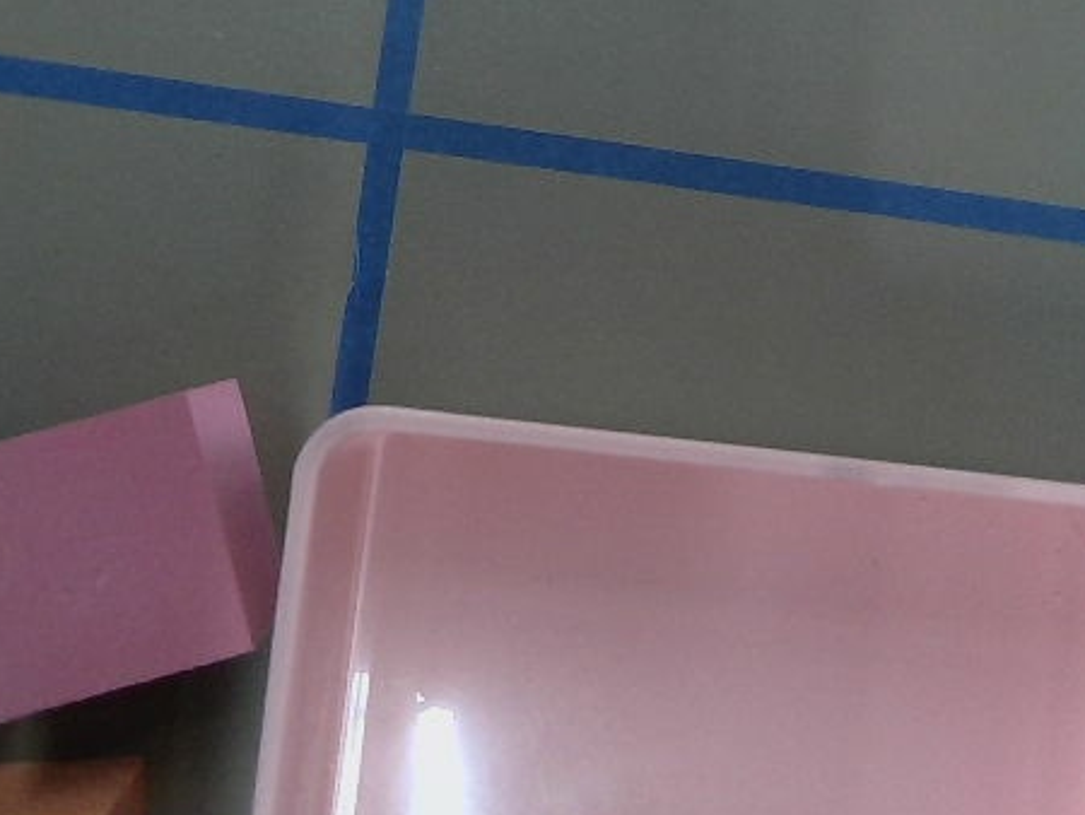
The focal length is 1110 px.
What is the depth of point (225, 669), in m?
0.305
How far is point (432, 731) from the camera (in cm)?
30.6
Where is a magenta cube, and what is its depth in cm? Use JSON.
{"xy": [107, 541], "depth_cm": 24.7}
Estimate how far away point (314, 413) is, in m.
0.307
